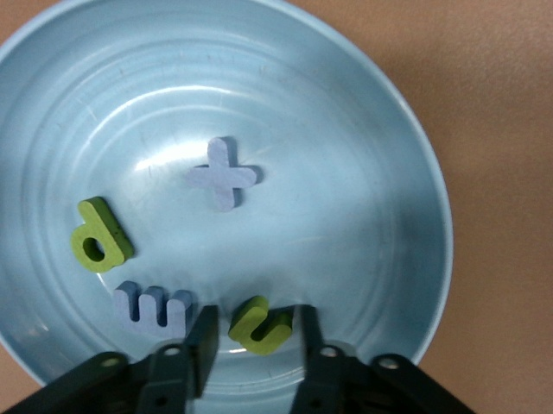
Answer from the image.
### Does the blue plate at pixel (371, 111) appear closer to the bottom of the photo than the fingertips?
No.

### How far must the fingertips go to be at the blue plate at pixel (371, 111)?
About 0.116 m straight-line.

